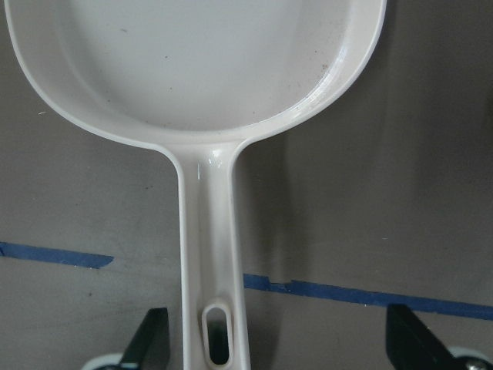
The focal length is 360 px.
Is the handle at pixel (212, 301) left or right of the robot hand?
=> left
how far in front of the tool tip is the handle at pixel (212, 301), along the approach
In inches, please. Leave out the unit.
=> 0.7
